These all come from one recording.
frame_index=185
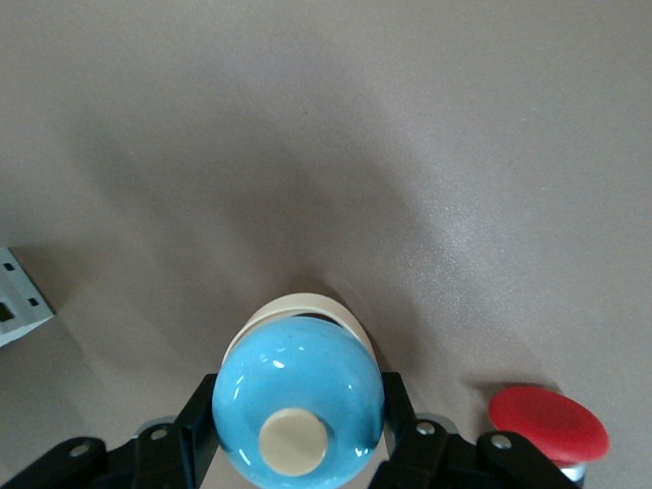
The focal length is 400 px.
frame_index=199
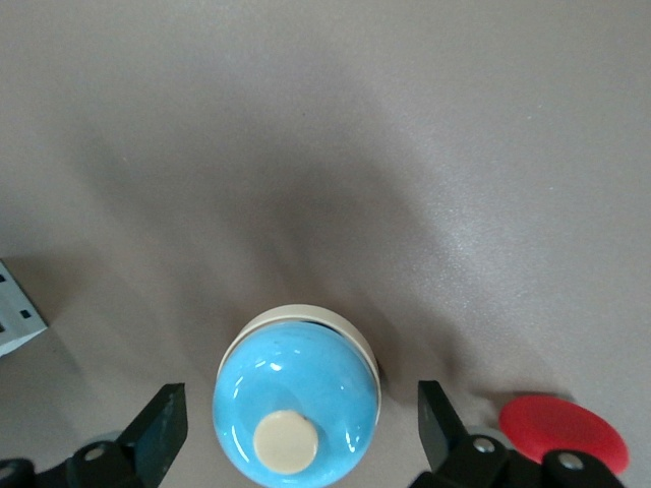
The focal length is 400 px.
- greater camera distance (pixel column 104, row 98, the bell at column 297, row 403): pixel column 104, row 98
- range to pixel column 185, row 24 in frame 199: 14cm
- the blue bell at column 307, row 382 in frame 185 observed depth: 12cm
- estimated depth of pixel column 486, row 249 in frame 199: 14cm
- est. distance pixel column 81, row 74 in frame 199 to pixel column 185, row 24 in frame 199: 4cm
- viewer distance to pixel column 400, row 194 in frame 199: 14cm
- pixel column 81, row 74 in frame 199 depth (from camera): 15cm
